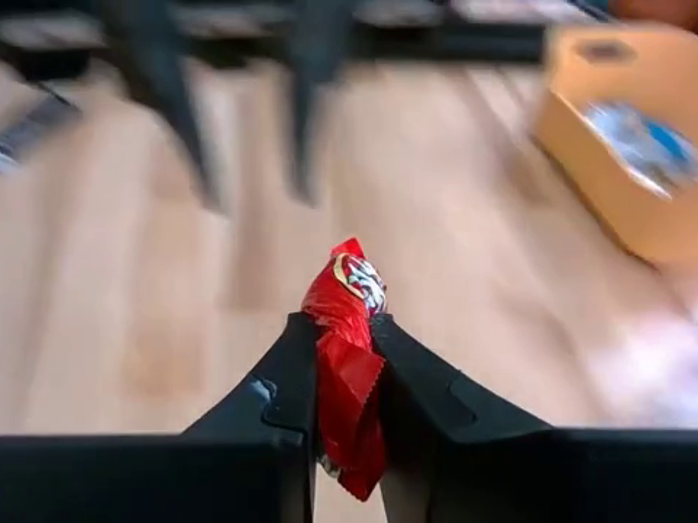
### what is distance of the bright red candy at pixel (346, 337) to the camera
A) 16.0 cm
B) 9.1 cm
B

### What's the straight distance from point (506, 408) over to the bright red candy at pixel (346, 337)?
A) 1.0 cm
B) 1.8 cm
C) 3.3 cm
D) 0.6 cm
C

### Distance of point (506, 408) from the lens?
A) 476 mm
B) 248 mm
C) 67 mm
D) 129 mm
C

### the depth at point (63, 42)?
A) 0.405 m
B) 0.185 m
B

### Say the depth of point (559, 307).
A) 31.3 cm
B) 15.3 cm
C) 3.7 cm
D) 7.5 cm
A

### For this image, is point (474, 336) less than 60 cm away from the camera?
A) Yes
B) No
A

